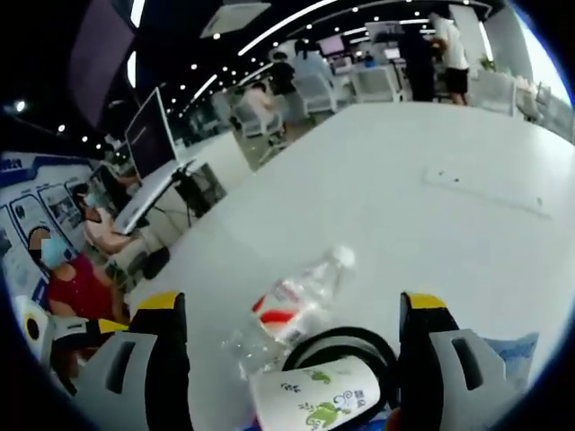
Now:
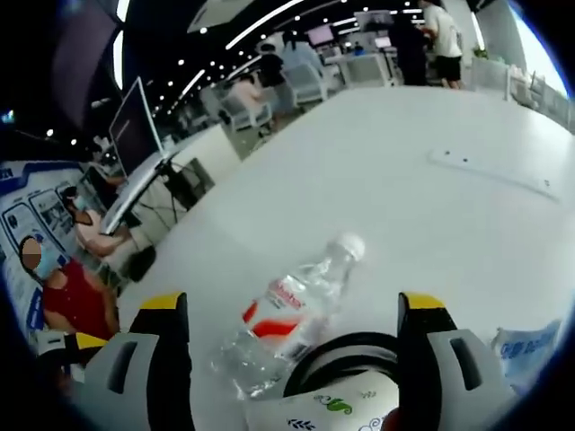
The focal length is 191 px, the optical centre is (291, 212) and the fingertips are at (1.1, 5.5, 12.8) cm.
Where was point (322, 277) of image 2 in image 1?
[316, 280]
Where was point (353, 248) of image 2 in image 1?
[343, 258]
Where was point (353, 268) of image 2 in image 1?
[343, 273]
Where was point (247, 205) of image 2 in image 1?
[258, 215]
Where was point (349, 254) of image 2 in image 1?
[340, 262]
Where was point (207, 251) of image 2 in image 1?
[219, 255]
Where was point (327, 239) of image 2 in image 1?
[324, 248]
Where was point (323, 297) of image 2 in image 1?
[317, 294]
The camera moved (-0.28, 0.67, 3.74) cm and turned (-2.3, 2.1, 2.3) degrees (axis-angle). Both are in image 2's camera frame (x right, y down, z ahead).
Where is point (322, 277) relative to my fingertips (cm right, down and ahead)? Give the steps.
Match in image 1: (316, 280)
Lens distortion: too large to triangulate
Depth by eye ≈ 13.3 cm
Right of the camera ≈ 2.3 cm
Down from the camera ≈ 4.8 cm
From the fingertips = (right, down, depth) - fingertips = (2.3, 4.8, 13.3) - (1.1, 5.5, 12.8) = (1.2, -0.7, 0.5) cm
Is that point where the fingertips would close? maybe
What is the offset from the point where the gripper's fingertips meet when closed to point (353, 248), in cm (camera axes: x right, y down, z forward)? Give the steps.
Match in image 1: (343, 258)
Lens distortion: small
With the camera's turn undone = (343, 258) rotated by (2.3, -2.1, -2.3) degrees = (337, 248)
Shift in x = 337 - 353 = -16 px
Pixels from centre = 337 - 291 = 46 px
Depth = (focal length · move right - pixels from centre · move ahead) / shift = (191 · (-0.28) - 46 · 3.74) / (-16) = (-53.48 - 172.04) / (-16) = -225.52 / (-16) = 14.1 cm
Right of the camera ≈ 4.8 cm
Down from the camera ≈ 2.8 cm
From the fingertips = (right, down, depth) - fingertips = (4.8, 2.8, 14.1) - (1.1, 5.5, 12.8) = (3.7, -2.7, 1.3) cm
Is that point where the fingertips would close? no
